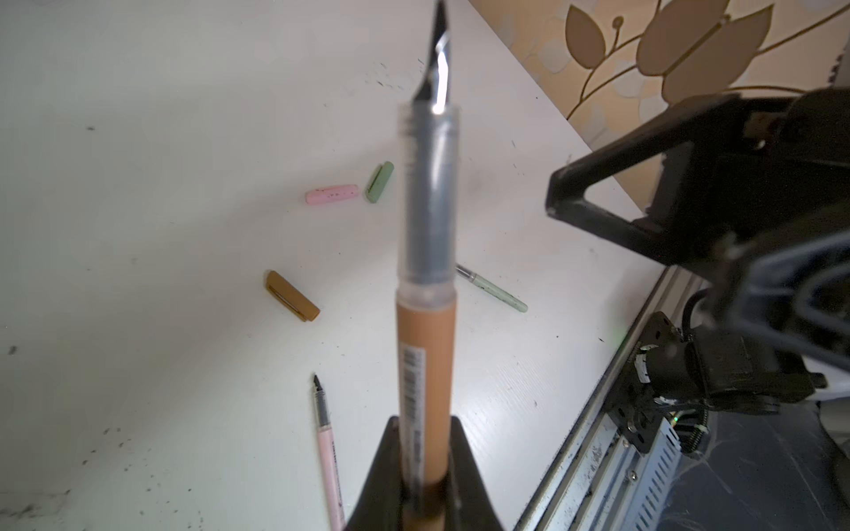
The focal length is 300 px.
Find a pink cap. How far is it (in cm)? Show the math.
Location: (320, 196)
Endpoints: (306, 198), (358, 189)
Span in the image = √((358 - 306)² + (198 - 189)²) = 53 px
Real span ≈ 5.8 cm
Depth = focal length · real span / span in the image = 300 · 5.8 / 53 = 32.8 cm
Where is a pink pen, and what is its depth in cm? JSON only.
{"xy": [326, 434], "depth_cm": 24.9}
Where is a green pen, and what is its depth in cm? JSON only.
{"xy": [473, 277], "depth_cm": 36.1}
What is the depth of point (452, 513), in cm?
6.1
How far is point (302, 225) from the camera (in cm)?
31.6
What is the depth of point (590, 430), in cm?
35.4
